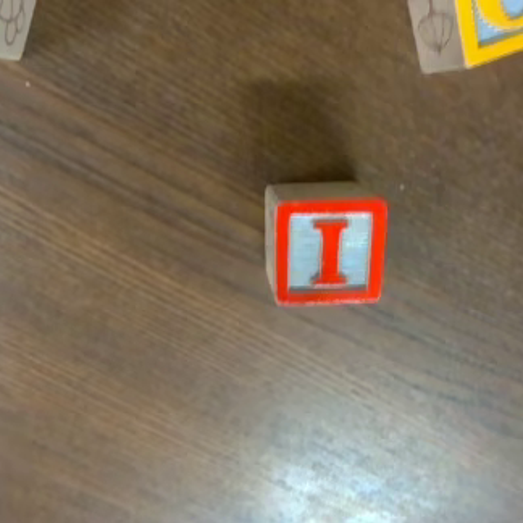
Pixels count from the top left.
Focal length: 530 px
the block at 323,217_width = 3 cm
